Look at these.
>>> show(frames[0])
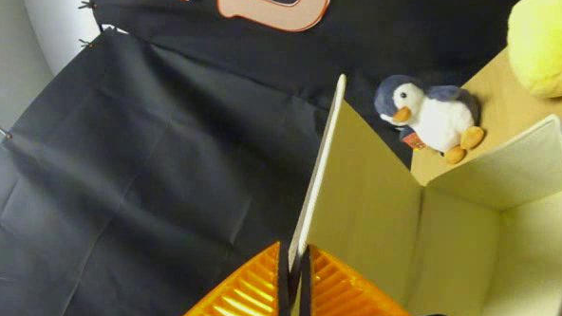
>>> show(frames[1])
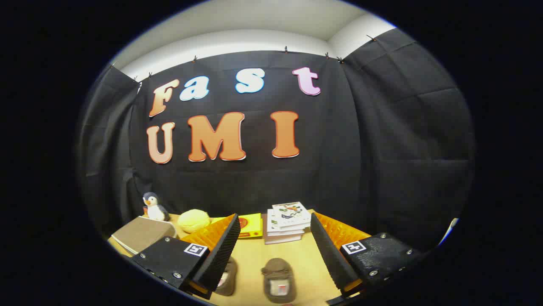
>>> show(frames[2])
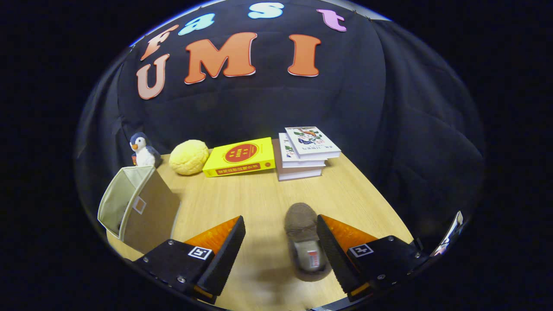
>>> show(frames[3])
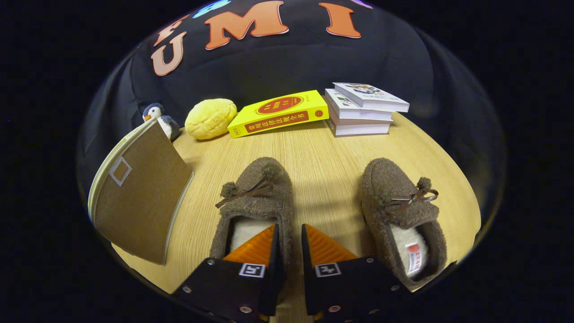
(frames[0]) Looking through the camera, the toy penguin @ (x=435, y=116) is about 49.1 centimeters away.
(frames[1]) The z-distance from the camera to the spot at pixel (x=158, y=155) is 71.0 centimeters.
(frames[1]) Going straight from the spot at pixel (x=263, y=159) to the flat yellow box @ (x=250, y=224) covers 41.1 centimeters.
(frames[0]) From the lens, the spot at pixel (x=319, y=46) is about 80.0 centimeters away.
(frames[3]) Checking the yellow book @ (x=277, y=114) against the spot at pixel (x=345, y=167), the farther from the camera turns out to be the yellow book @ (x=277, y=114).
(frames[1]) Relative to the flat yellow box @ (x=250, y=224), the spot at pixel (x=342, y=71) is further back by 24.6 centimeters.
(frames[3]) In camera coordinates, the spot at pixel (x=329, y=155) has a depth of 28.4 centimeters.
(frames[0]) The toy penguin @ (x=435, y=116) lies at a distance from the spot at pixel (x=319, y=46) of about 44.2 centimeters.
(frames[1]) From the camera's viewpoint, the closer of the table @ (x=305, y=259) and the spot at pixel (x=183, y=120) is the table @ (x=305, y=259).
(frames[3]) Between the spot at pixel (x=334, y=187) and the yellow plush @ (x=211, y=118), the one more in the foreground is the spot at pixel (x=334, y=187).
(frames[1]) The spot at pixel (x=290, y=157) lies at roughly 80.7 centimeters from the camera.
